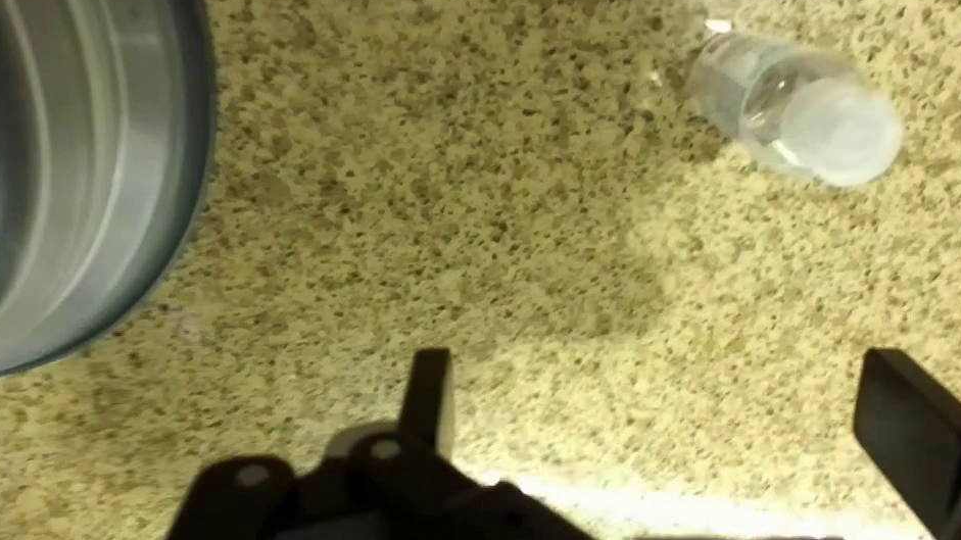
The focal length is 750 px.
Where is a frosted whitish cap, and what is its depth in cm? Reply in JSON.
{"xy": [839, 127], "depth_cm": 17.6}
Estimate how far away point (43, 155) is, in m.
0.206
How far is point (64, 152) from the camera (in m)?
0.213
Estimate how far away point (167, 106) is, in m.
0.248
